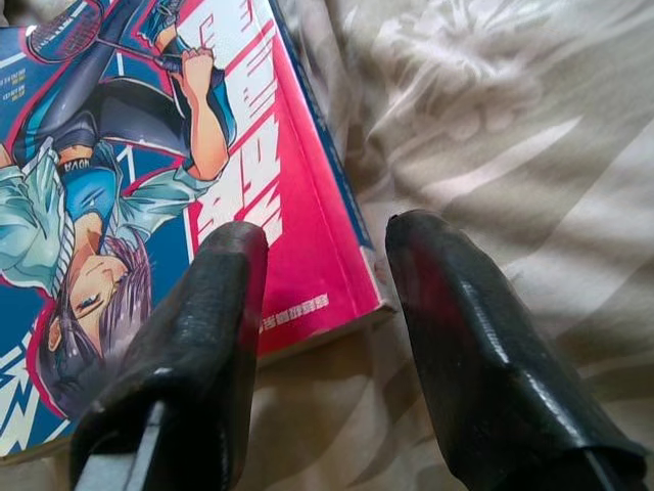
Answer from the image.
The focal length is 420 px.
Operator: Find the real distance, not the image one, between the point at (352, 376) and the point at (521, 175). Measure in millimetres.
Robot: 65 millimetres.
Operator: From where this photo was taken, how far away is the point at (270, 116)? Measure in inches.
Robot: 5.1 inches.
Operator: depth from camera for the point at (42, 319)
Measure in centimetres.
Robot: 13.8 centimetres.
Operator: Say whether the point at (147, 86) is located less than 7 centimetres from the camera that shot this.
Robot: Nope.
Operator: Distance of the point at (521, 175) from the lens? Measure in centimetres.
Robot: 9.9 centimetres.
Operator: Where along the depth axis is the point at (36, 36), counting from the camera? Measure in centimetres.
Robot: 20.4 centimetres.
